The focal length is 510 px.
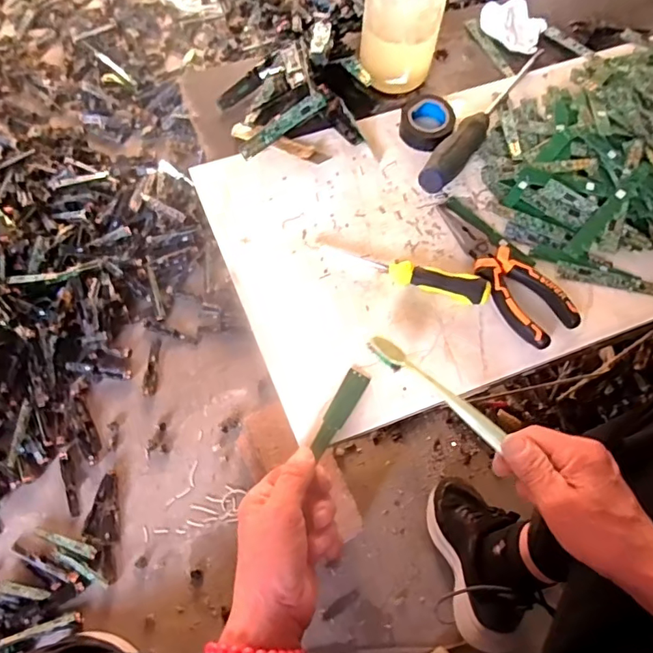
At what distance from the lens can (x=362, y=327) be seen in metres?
0.428

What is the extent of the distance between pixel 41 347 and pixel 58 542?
0.301 metres

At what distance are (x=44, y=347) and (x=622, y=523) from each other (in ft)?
2.667

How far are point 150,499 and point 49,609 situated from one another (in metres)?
0.198

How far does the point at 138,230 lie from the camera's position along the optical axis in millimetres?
945

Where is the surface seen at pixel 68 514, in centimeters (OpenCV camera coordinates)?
(-39.2, 28.9, 74.1)

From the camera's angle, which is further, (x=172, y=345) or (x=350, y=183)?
(x=172, y=345)

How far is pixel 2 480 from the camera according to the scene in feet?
2.441

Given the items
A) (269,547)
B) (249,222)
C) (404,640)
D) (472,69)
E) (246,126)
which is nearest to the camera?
(269,547)

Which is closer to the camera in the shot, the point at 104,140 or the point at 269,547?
the point at 269,547

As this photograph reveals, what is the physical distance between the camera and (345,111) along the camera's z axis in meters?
0.525

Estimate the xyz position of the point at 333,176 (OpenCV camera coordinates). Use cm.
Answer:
(0.6, -13.3, 49.5)

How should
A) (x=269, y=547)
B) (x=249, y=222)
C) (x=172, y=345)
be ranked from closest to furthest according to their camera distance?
(x=269, y=547) → (x=249, y=222) → (x=172, y=345)

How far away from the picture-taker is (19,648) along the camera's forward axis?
656 mm

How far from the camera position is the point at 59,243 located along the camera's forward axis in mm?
899

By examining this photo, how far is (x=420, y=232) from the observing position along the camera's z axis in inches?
18.70

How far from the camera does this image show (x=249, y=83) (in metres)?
0.540

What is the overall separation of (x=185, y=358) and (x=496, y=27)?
0.625 meters

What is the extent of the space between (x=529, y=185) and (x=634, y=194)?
8.8 centimetres

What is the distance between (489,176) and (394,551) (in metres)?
0.544

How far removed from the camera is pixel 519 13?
593 mm

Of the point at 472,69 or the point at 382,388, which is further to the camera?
the point at 472,69

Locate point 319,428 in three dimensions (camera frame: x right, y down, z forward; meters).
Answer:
(-0.005, 0.079, 0.375)
